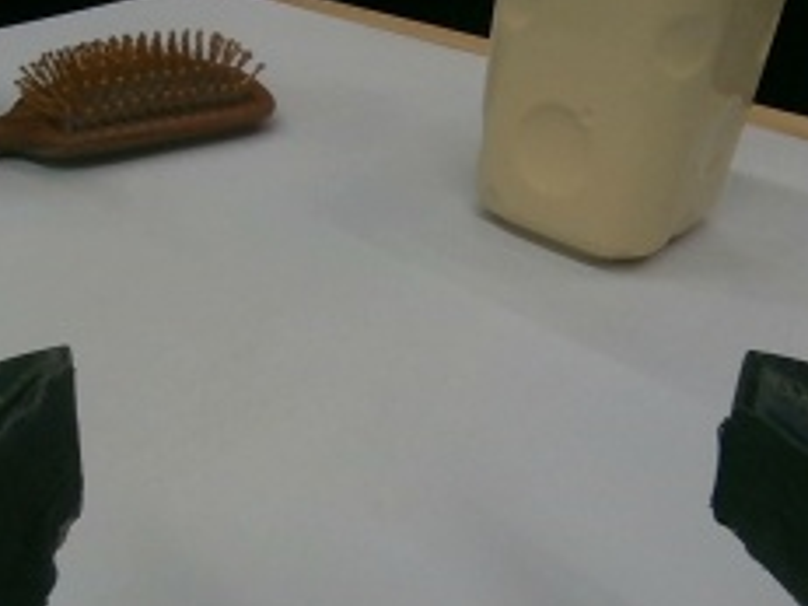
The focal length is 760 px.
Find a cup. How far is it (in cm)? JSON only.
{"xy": [631, 85], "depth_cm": 24.7}
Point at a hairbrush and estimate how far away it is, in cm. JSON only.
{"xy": [106, 99], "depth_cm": 36.5}
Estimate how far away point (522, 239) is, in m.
0.309
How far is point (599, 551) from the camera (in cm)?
18.7
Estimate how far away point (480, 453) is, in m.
0.214
